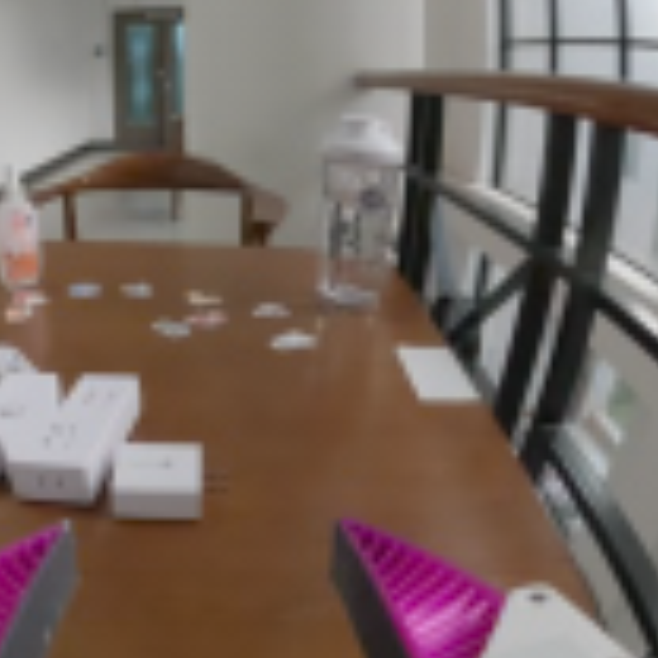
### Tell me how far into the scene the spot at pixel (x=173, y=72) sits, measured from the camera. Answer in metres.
About 6.829 m.

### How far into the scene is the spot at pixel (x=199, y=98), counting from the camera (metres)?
About 1.647 m.

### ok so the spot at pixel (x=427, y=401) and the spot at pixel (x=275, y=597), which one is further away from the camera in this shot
The spot at pixel (x=427, y=401).

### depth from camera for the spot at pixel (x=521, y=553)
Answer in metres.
About 0.307 m.

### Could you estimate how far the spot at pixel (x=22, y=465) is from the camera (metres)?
About 0.278 m.

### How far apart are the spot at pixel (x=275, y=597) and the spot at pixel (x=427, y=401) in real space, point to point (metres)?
About 0.239 m.

